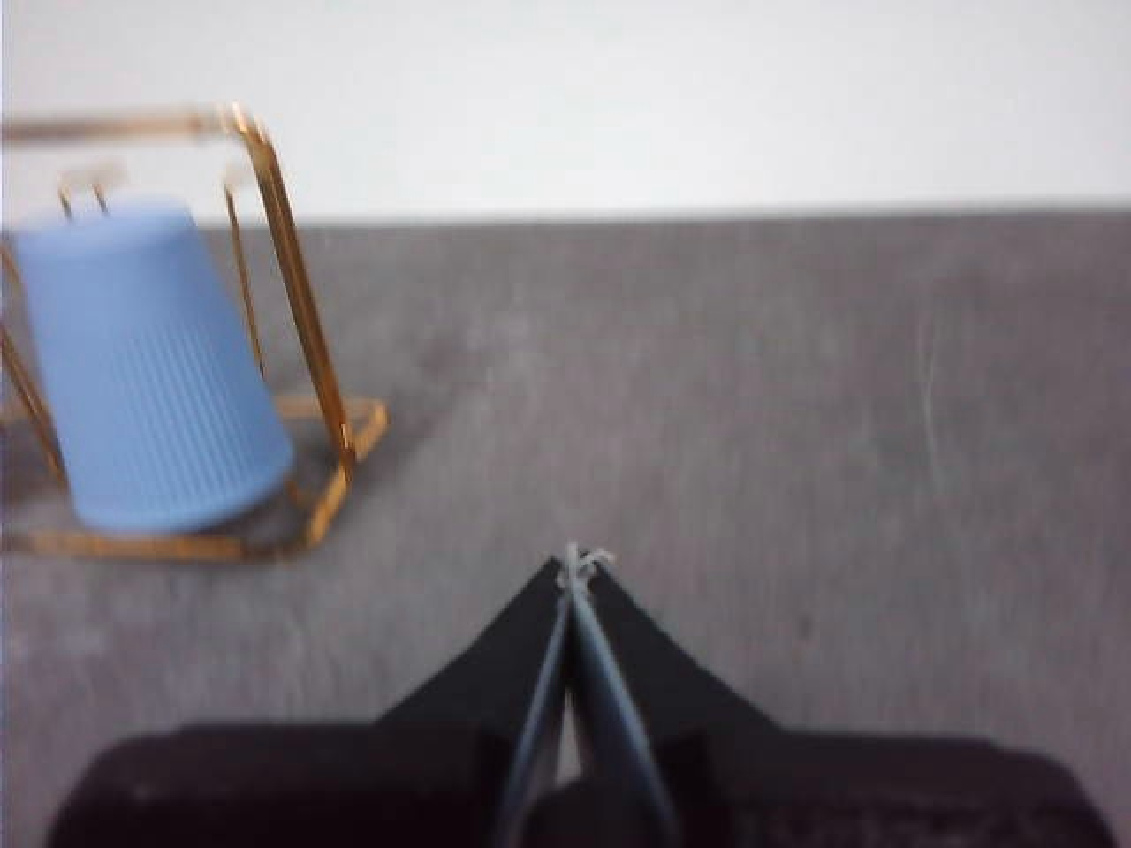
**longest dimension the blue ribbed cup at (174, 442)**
118 mm

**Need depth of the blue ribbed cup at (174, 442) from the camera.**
286 mm

